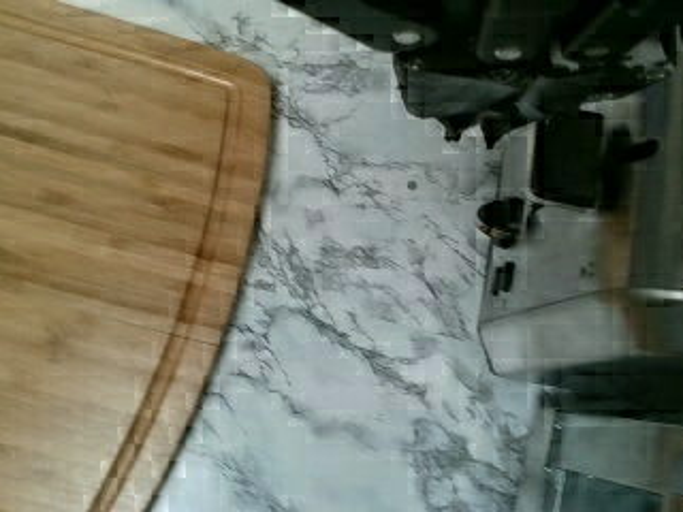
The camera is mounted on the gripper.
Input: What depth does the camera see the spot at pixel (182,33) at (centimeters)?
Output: around 40.5 cm
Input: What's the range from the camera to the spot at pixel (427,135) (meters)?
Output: around 0.411 m
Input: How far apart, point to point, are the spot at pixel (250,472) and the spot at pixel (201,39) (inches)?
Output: around 10.1 in
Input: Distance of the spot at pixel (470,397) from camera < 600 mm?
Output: yes
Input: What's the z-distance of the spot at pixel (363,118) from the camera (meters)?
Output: around 0.409 m
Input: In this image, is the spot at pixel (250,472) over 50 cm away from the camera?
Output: no
